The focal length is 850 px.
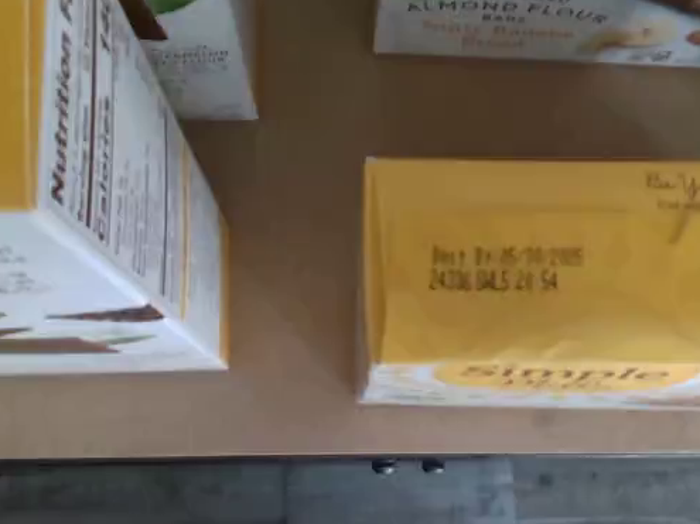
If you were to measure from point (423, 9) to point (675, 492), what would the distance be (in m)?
0.85

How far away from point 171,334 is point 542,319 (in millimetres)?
93

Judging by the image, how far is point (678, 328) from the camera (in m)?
0.17

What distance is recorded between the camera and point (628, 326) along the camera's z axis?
0.560ft

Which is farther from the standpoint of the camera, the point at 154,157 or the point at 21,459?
the point at 21,459

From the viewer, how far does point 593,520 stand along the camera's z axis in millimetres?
978

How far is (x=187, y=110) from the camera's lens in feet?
1.02

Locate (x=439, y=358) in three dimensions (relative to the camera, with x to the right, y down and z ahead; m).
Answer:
(0.018, 0.019, 0.171)

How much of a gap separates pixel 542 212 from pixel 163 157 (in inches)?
3.31

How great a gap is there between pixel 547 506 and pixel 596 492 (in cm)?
5.9

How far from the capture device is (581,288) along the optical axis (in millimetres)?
171

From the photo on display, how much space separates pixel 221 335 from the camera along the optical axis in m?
0.28

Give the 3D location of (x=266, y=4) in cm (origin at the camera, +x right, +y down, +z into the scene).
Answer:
(-3.2, -10.0, 33.3)

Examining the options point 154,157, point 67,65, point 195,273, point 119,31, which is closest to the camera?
point 67,65

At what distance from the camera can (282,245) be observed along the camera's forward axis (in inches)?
12.27

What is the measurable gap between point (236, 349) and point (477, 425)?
0.09 m

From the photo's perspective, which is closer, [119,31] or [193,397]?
[119,31]

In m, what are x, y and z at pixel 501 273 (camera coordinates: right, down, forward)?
(0.030, 0.002, 0.171)

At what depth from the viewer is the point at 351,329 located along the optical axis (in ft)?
1.00

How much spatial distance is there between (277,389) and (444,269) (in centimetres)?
14.4

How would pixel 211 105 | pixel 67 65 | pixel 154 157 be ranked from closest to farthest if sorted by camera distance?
pixel 67 65 < pixel 154 157 < pixel 211 105

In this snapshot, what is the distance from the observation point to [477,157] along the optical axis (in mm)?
321

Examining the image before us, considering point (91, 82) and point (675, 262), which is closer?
point (91, 82)
